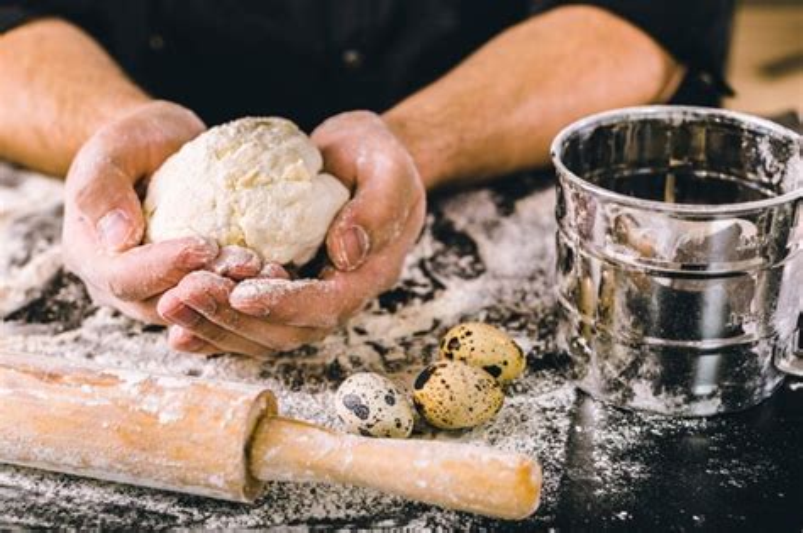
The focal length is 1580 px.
the speckled quail egg near [456, 395] real width - 1.0 in
range to the speckled quail egg near [456, 395] - 24.3 in
range to the kneaded dough - 26.6 in
